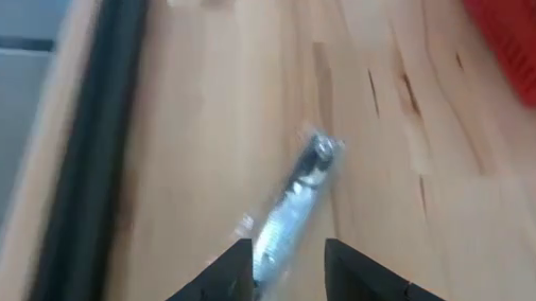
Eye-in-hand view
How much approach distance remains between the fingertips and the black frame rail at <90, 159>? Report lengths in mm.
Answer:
Moving straight along its axis, the tool tip reaches the level of the black frame rail at <90, 159> after 43 mm.
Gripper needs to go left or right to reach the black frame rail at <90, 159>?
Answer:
The black frame rail at <90, 159> is positioned to the gripper's left.
